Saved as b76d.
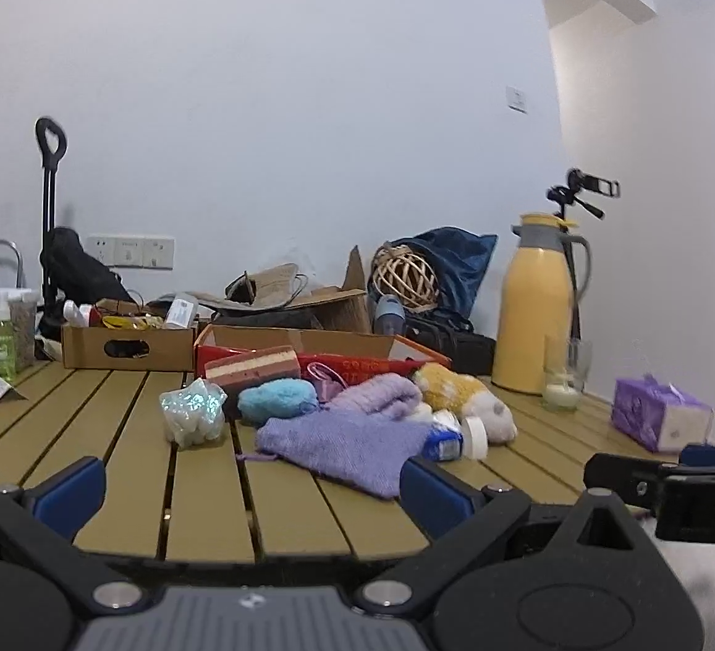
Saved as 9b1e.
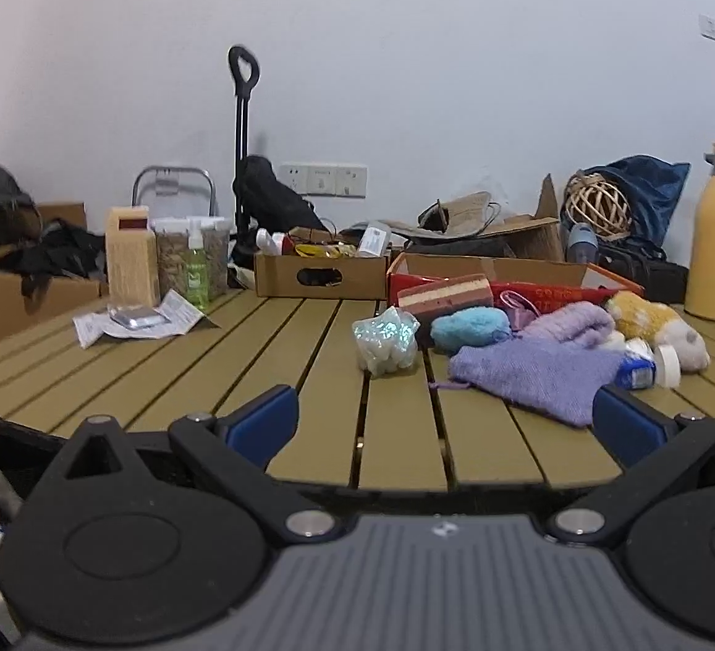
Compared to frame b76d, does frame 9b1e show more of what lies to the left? yes
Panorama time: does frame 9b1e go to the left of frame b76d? yes
